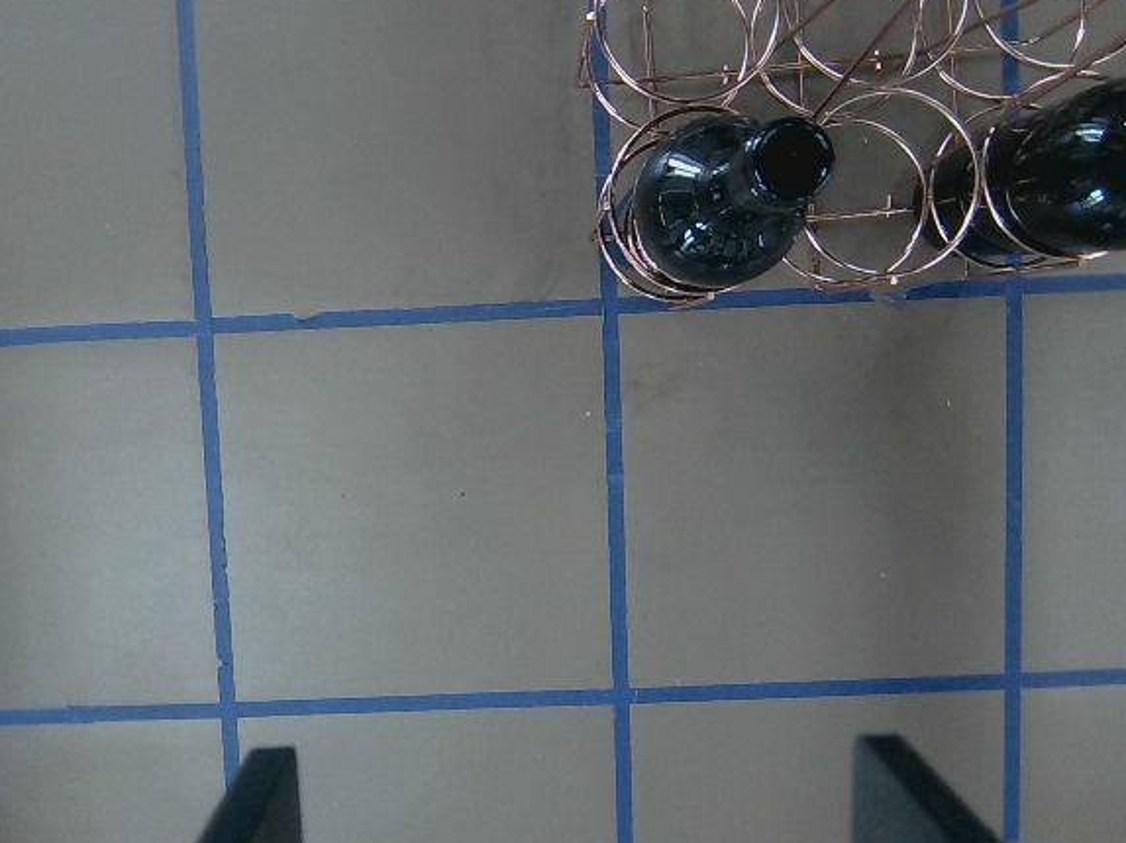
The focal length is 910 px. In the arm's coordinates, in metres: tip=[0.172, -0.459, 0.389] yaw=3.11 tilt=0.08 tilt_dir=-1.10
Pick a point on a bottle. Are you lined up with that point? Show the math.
Bottle: at (709, 210)
Going straight down, the gripper lands at: (548, 503)
Offset right in the picture ≈ 0.062 m
Offset up in the picture ≈ 0.136 m
Picture right, in the arm's axes = (cos(yaw), sin(yaw)) = (cos(3.11), sin(3.11)) = (-1.000, 0.032)
Picture up, in the arm's axes = (-sin(yaw), cos(yaw)) = (-0.032, -1.000)
Move = offset right × picture right + offset up × picture up = 0.062 × (-1.000, 0.032) + 0.136 × (-0.032, -1.000) = (-0.066, -0.134) m
Goal = tip + move = (0.172, -0.459) + (-0.066, -0.134) = (0.106, -0.593) m
Length of the move = √((-0.066)² + (-0.134)²) = 0.149 m
Lined up (within 0.02 m)? 0.149 ≥ 0.02, so no
